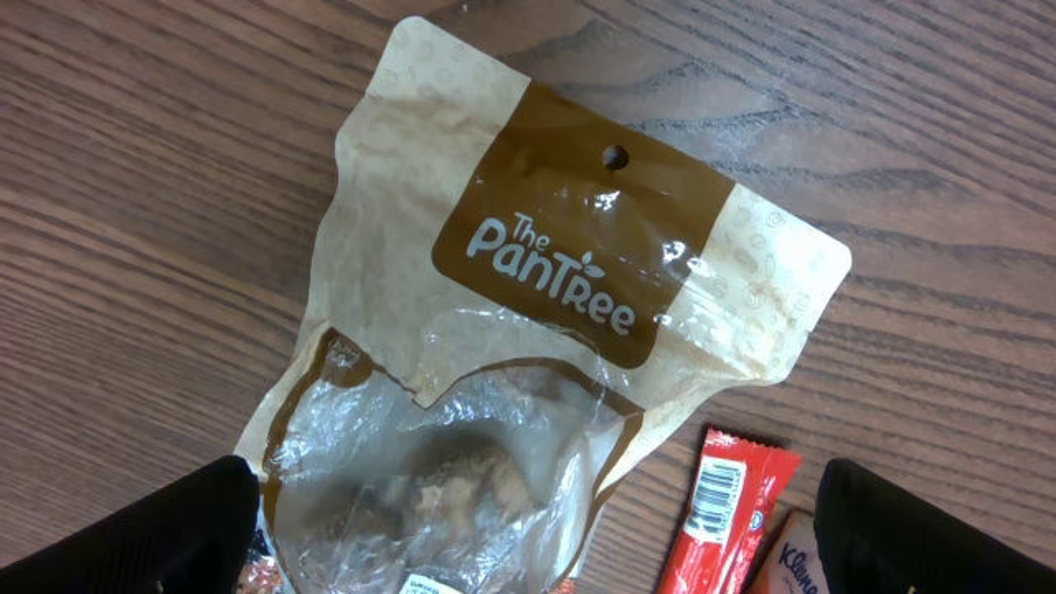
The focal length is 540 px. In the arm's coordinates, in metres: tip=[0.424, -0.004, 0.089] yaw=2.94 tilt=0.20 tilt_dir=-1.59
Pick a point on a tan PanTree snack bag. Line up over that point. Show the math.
Tan PanTree snack bag: pixel (563, 282)
Going straight down, the gripper lands at: (534, 354)
Offset right in the picture ≈ 0.008 m
Offset up in the picture ≈ 0.022 m
Picture right, in the arm's axes = (cos(yaw), sin(yaw)) = (cos(2.94), sin(2.94)) = (-0.980, 0.200)
Picture up, in the arm's axes = (-sin(yaw), cos(yaw)) = (-0.200, -0.980)
Move = offset right * picture right + offset up * picture up = 0.008 * (-0.980, 0.200) + 0.022 * (-0.200, -0.980) = (-0.012, -0.020) m
Target = tip + move = (0.424, -0.004) + (-0.012, -0.020) = (0.412, -0.024) m
Distance to move = sqrt((-0.012)^2 + (-0.020)^2) = 0.023 m
Lined up already (within 0.02 m)? 0.023 >= 0.02, so no
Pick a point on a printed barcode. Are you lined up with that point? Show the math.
Printed barcode: pixel (720, 477)
Going straight down, the gripper lands at: (534, 354)
Offset right in the picture ≈ 0.066 m
Offset up in the picture ≈ -0.052 m
Picture right, in the arm's axes = (cos(yaw), sin(yaw)) = (cos(2.94), sin(2.94)) = (-0.980, 0.200)
Picture up, in the arm's axes = (-sin(yaw), cos(yaw)) = (-0.200, -0.980)
Move = offset right * picture right + offset up * picture up = 0.066 * (-0.980, 0.200) + (-0.052) * (-0.200, -0.980) = (-0.054, 0.064) m
Target = tip + move = (0.424, -0.004) + (-0.054, 0.064) = (0.370, 0.060) m
Distance to move = sqrt((-0.054)^2 + 0.064^2) = 0.084 m
Lined up (within 0.02 m)? 0.084 >= 0.02, so no
